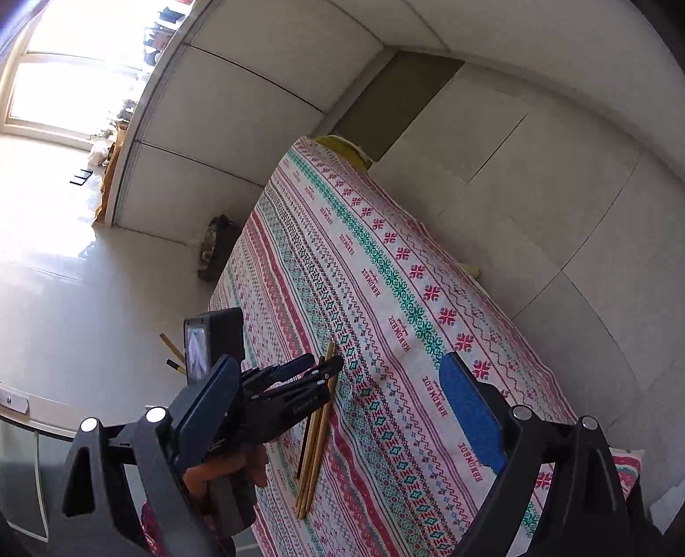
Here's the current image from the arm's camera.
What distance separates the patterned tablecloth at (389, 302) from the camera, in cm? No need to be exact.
28 centimetres
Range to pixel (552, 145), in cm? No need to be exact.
41 centimetres
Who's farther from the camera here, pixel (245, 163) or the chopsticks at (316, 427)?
pixel (245, 163)
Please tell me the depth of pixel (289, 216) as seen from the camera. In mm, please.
475 millimetres
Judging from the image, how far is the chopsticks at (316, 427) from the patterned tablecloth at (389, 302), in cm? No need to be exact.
19 centimetres
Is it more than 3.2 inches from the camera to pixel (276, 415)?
yes
